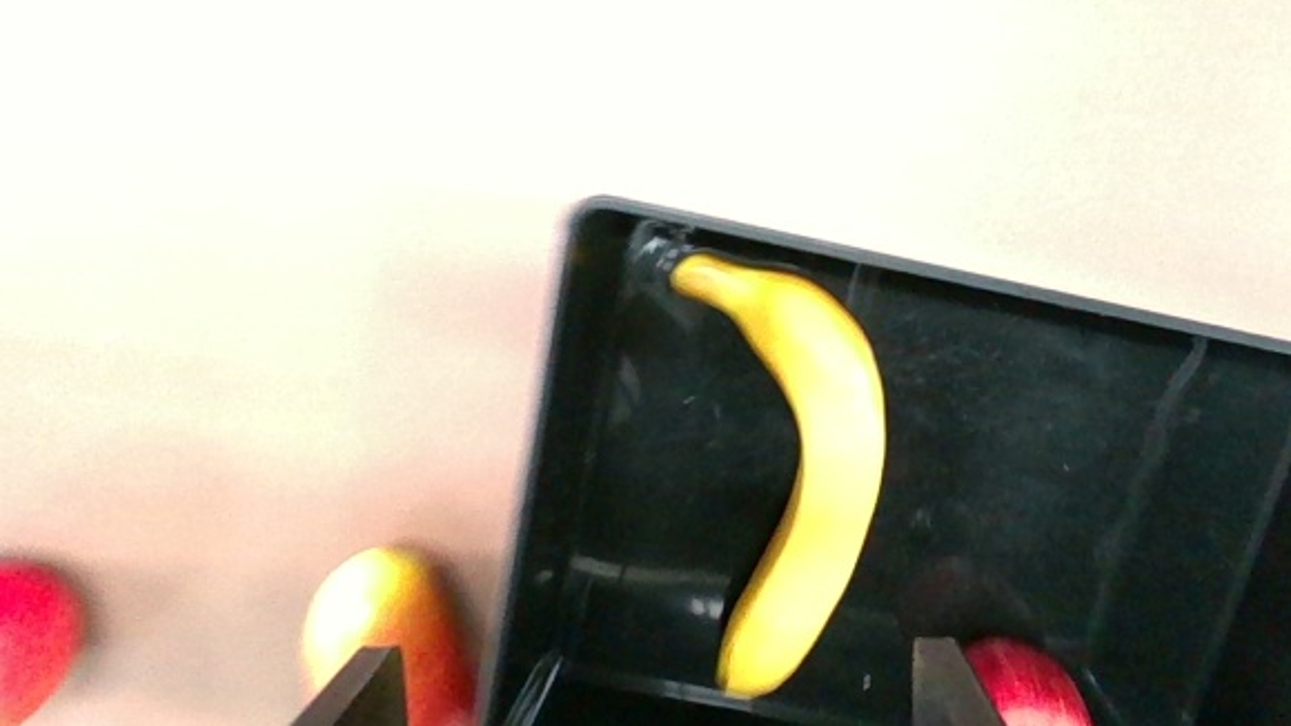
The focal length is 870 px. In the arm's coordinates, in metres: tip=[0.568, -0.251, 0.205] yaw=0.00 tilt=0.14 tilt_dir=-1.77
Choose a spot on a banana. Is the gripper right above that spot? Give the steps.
Banana: pixel (804, 468)
Where the gripper would land: (708, 369)
Gap right in the picture ≈ 0.039 m
Gap up in the picture ≈ -0.032 m
Picture right, in the arm's axes = (cos(yaw), sin(yaw)) = (cos(0.00), sin(0.00)) = (1.000, 0.000)
Picture up, in the arm's axes = (-sin(yaw), cos(yaw)) = (0.000, 1.000)
Move = gap right · picture right + gap up · picture up = 0.039 · (1.000, 0.000) + (-0.032) · (0.000, 1.000) = (0.039, -0.032) m
New position = tip + move = (0.568, -0.251) + (0.039, -0.032) = (0.607, -0.283) m
Distance to move = √(0.039² + (-0.032)²) = 0.050 m
Lined up (within 0.02 m)? 0.050 ≥ 0.02, so no
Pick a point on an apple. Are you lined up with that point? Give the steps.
Apple: pixel (1033, 693)
Where the gripper would land: (708, 369)
Gap right in the picture ≈ 0.130 m
Gap up in the picture ≈ -0.123 m
Picture right, in the arm's axes = (cos(yaw), sin(yaw)) = (cos(0.00), sin(0.00)) = (1.000, 0.000)
Picture up, in the arm's axes = (-sin(yaw), cos(yaw)) = (0.000, 1.000)
Move = gap right · picture right + gap up · picture up = 0.130 · (1.000, 0.000) + (-0.123) · (0.000, 1.000) = (0.130, -0.123) m
New position = tip + move = (0.568, -0.251) + (0.130, -0.123) = (0.698, -0.374) m
Distance to move = √(0.130² + (-0.123)²) = 0.179 m
Lined up (within 0.02 m)? 0.179 ≥ 0.02, so no
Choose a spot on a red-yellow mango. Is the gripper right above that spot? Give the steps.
Red-yellow mango: pixel (381, 629)
Where the gripper would land: (708, 369)
Gap right in the picture ≈ -0.133 m
Gap up in the picture ≈ -0.095 m
Picture right, in the arm's axes = (cos(yaw), sin(yaw)) = (cos(0.00), sin(0.00)) = (1.000, 0.000)
Picture up, in the arm's axes = (-sin(yaw), cos(yaw)) = (0.000, 1.000)
Move = gap right · picture right + gap up · picture up = -0.133 · (1.000, 0.000) + (-0.095) · (0.000, 1.000) = (-0.133, -0.095) m
New position = tip + move = (0.568, -0.251) + (-0.133, -0.095) = (0.435, -0.346) m
Distance to move = √((-0.133)² + (-0.095)²) = 0.163 m
Lined up (within 0.02 m)? 0.163 ≥ 0.02, so no
